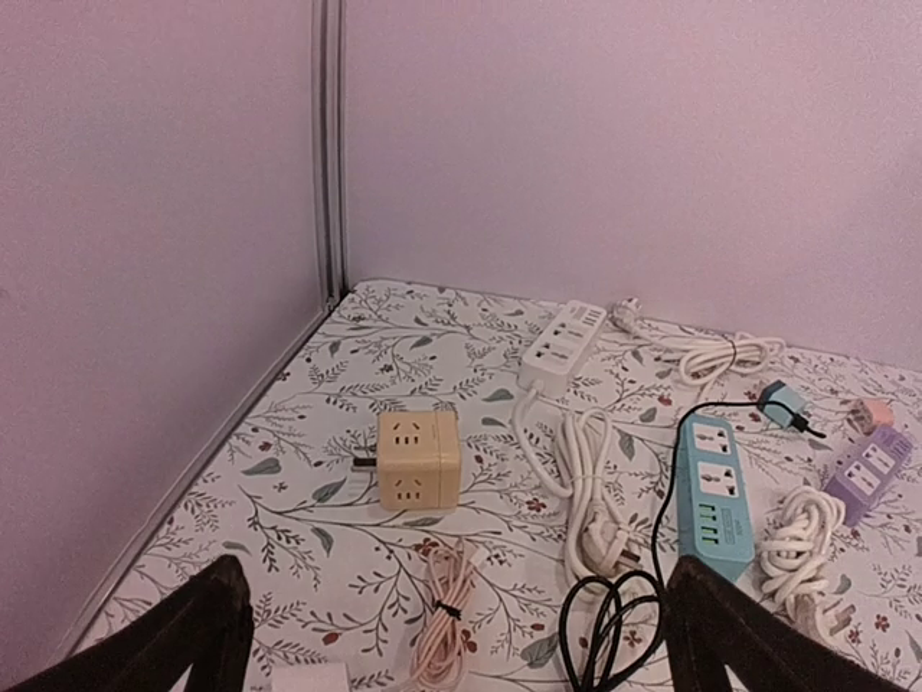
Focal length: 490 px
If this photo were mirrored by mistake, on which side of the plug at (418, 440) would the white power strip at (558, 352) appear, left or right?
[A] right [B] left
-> [B]
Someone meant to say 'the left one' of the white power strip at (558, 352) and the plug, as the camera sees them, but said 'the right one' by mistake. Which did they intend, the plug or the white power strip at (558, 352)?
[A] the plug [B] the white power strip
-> [A]
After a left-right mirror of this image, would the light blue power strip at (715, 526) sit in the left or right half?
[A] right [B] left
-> [B]
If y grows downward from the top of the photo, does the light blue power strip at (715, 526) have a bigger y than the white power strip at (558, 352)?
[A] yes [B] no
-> [A]
